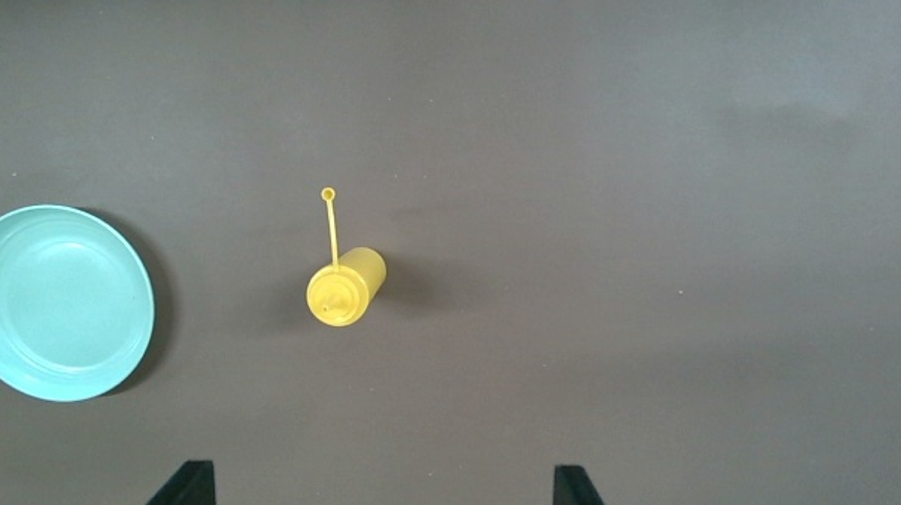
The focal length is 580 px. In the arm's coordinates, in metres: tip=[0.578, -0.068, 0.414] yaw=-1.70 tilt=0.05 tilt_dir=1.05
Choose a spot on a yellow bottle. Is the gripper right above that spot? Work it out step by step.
Yellow bottle: pixel (342, 288)
Where the gripper would land: (431, 287)
Error right in the image: about -0.061 m
Error up in the image: about 0.019 m
Image right, in the arm's axes = (cos(yaw), sin(yaw)) = (cos(-1.70), sin(-1.70)) = (-0.129, -0.992)
Image up, in the arm's axes = (-sin(yaw), cos(yaw)) = (0.992, -0.129)
Move = error right * image right + error up * image up = -0.061 * (-0.129, -0.992) + 0.019 * (0.992, -0.129) = (0.027, 0.058) m
Target = tip + move = (0.578, -0.068) + (0.027, 0.058) = (0.605, -0.010) m
Length of the move = sqrt(0.027^2 + 0.058^2) = 0.064 m
Lined up (within 0.02 m)? 0.064 >= 0.02, so no
